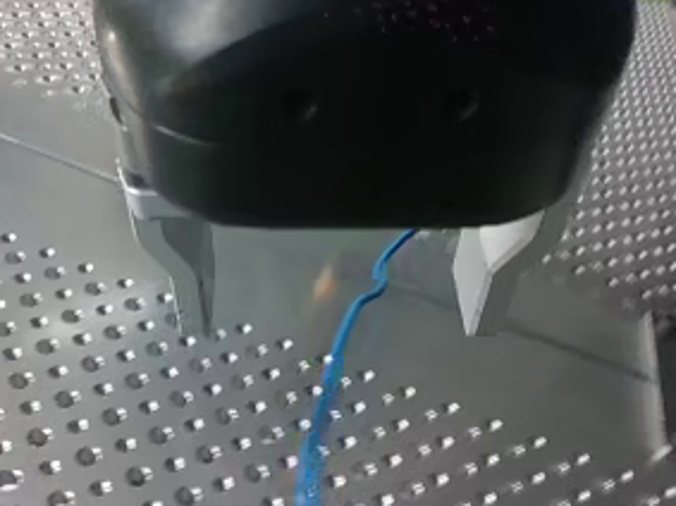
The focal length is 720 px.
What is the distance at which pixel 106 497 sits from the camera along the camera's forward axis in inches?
9.94

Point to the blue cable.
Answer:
(316, 428)

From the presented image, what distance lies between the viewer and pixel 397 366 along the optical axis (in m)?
0.340

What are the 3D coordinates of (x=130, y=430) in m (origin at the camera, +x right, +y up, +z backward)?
(-0.081, -0.069, -0.276)

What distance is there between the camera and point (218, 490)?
26.6 cm

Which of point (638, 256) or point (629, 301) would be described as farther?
point (638, 256)

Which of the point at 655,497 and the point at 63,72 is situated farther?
the point at 63,72

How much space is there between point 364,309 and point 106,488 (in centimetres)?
15.6

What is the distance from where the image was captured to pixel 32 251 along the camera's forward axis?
0.333m

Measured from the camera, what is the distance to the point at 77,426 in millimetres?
270

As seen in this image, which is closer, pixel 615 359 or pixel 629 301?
pixel 615 359

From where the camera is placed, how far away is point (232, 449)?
0.281 meters

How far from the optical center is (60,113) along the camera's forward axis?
0.422 meters

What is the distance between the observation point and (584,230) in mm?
470

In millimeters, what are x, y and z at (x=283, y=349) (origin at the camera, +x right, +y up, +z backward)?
(-25, -44, -329)

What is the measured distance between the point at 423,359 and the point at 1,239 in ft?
0.685

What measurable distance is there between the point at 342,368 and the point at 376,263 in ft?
0.268

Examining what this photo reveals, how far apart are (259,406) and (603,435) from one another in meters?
0.161
